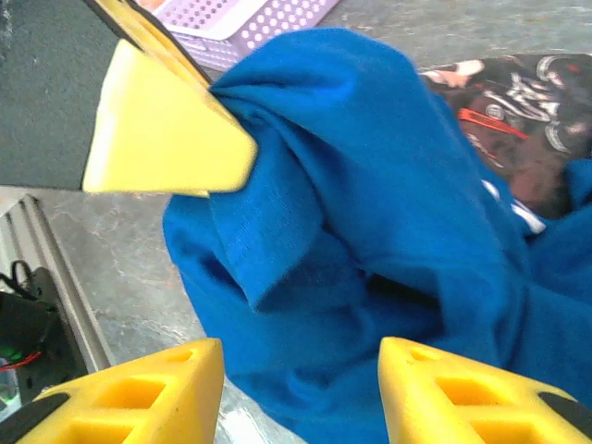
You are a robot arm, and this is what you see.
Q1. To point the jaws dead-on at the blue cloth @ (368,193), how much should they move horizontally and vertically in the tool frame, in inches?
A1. You'd go 0.8 inches right and 1.2 inches up.

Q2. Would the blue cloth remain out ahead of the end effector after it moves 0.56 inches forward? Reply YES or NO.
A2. YES

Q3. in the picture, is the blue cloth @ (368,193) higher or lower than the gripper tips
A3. In the picture, the blue cloth @ (368,193) appears higher than the gripper tips.

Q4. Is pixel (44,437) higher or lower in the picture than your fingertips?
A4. In the picture, pixel (44,437) appears lower than the fingertips.

